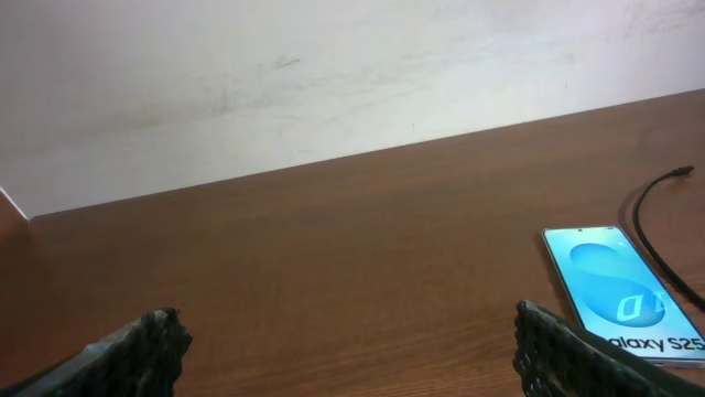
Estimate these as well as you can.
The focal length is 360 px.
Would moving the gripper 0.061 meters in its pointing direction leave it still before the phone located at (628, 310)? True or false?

True.

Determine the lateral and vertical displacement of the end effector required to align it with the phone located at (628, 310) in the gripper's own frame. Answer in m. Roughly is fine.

0.21 meters to the right and 0.12 meters down.

